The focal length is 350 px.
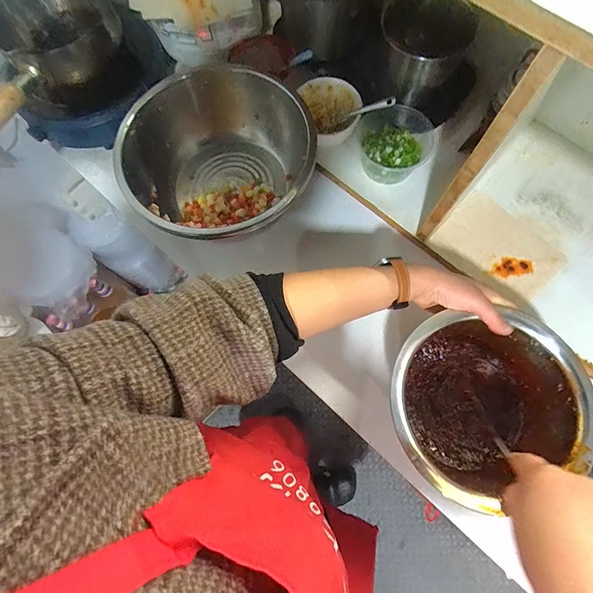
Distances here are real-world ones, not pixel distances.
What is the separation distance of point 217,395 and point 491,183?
528mm

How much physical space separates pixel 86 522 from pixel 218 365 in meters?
0.124

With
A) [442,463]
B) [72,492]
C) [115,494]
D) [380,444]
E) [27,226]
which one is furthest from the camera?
[27,226]

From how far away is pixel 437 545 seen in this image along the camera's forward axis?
4.090ft

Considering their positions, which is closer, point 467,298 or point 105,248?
point 467,298

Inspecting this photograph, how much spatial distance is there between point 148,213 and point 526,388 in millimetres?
536

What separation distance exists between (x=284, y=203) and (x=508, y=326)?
305mm

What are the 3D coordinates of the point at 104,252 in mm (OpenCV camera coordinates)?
(-498, -114, 915)

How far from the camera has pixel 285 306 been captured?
13.02 inches

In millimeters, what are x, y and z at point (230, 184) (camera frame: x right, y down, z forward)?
(-111, -188, 591)

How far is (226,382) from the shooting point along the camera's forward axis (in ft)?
0.935

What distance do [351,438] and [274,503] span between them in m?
1.068

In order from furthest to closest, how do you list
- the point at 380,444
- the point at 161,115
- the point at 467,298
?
the point at 161,115, the point at 380,444, the point at 467,298

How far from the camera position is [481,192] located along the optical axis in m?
0.552

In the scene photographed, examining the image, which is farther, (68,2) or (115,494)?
(68,2)

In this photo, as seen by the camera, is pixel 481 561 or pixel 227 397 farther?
pixel 481 561

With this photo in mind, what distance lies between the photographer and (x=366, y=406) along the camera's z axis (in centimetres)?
48.6

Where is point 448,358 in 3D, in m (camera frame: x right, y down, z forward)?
(0.200, 0.082, 0.465)

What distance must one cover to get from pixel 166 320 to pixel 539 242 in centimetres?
53.9

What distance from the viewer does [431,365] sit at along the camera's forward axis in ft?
1.533

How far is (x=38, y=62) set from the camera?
1.503ft

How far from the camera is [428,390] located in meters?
0.461

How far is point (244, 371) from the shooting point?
307 mm
